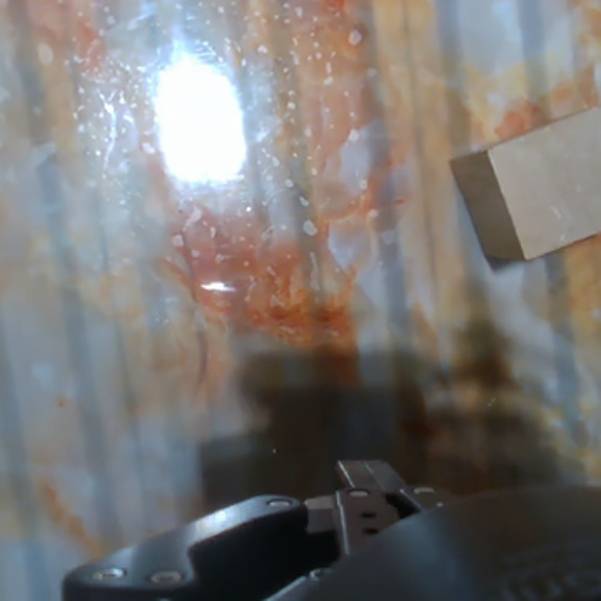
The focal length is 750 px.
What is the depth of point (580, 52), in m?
0.415
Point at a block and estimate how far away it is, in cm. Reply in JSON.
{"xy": [545, 184], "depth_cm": 36.1}
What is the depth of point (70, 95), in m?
0.411
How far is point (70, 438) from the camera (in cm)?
43.1
